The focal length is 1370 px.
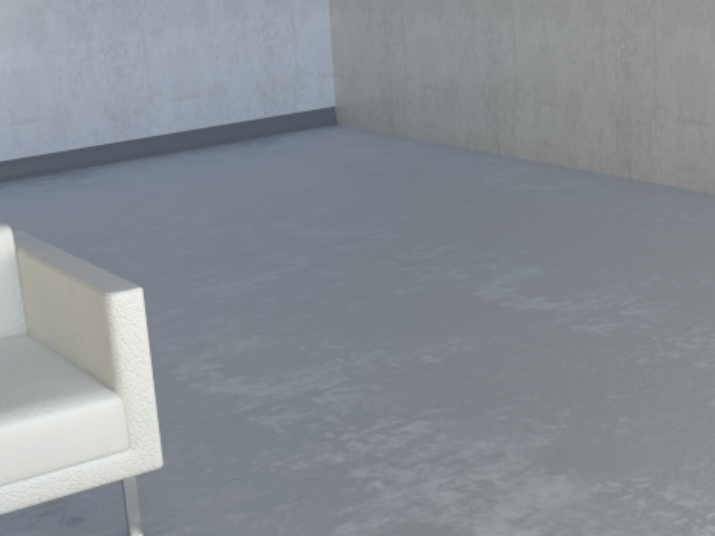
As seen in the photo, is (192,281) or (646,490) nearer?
(646,490)

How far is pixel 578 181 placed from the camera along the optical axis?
6.63m

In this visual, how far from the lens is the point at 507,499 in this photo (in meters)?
3.24

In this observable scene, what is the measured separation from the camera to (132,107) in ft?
26.2

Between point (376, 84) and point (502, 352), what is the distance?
14.0 feet

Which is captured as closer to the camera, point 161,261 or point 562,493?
point 562,493

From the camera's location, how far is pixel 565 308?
15.4 feet

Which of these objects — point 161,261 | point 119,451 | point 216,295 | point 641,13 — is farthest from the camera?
point 641,13

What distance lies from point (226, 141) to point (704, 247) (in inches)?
149

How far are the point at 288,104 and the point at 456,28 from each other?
4.72 ft

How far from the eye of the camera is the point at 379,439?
3.65 meters

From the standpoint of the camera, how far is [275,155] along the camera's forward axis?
7866mm

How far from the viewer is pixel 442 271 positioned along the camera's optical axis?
5236mm

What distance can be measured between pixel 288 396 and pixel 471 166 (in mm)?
3378

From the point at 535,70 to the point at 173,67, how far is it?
7.37ft

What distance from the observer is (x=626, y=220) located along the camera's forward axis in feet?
19.1

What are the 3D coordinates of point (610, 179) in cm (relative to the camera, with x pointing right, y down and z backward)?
(121, -42, -661)

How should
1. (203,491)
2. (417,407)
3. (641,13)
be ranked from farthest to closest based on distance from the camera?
(641,13) → (417,407) → (203,491)

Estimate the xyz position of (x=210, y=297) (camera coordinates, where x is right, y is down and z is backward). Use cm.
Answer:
(-55, 11, -510)

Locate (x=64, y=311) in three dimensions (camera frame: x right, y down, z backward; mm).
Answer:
(-703, 104, -3259)

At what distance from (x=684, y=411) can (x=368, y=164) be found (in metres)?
3.90

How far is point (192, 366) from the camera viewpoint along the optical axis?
171 inches
